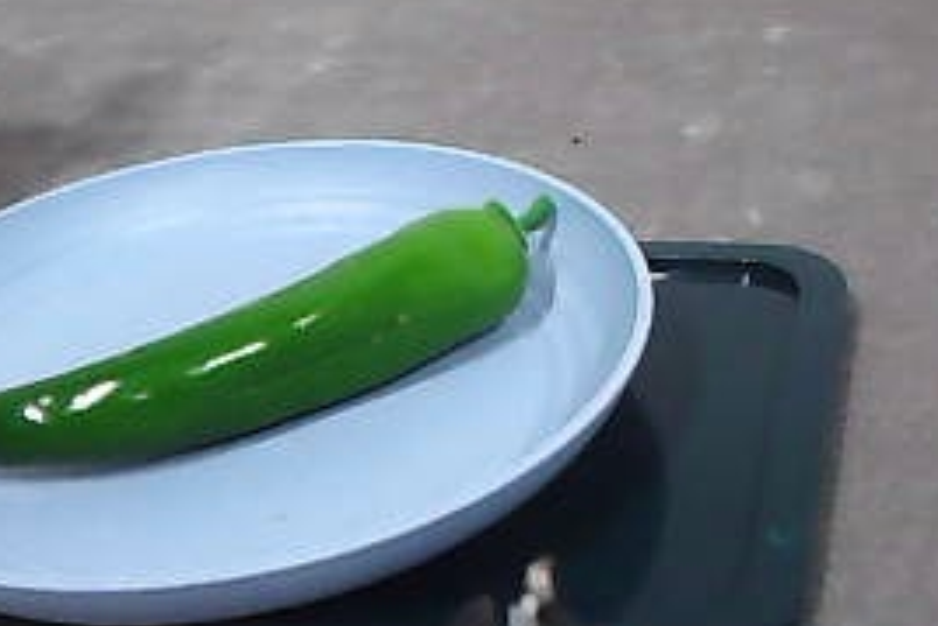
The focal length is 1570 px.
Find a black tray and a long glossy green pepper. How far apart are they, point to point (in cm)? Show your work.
Black tray: at (747, 452), depth ≈ 35.0 cm
Long glossy green pepper: at (222, 354), depth ≈ 35.2 cm
Offset in the image plane ≈ 11.9 cm
Depth offset = 35.2 - 35.0 = 0.2 cm
Total distance = √(offset in the image plane² + depth offset²) = √(11.9² + 0.2²) = 11.9 cm
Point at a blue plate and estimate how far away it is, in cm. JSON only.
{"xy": [33, 501], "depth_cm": 34.9}
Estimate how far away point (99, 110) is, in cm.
55.9
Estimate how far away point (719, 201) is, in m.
0.458
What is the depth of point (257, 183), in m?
0.443
